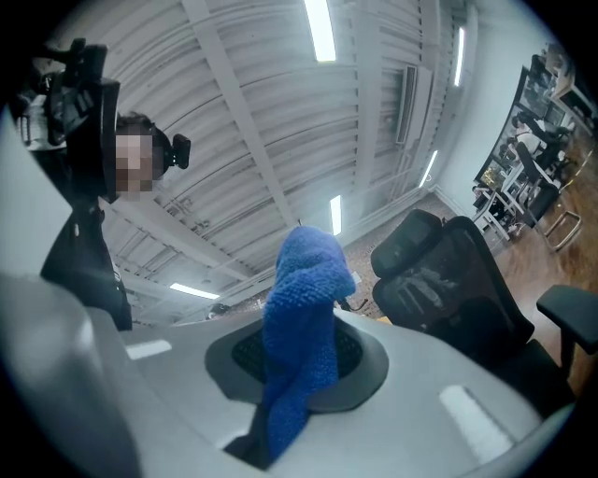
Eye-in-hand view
Question: distance camera the cloth at pixel 304,318
A. 0.13 m
B. 0.04 m
C. 0.02 m
D. 0.07 m
Answer: D

Question: What is the depth separation between the point at 196,189 and the point at 286,189, the farther of the two?
A. 1.42 m
B. 0.32 m
C. 0.67 m
Answer: C

Question: What depth would a depth sensor at the camera report for the point at 200,138?
A. 5.56 m
B. 1.17 m
C. 0.54 m
D. 2.55 m
Answer: B

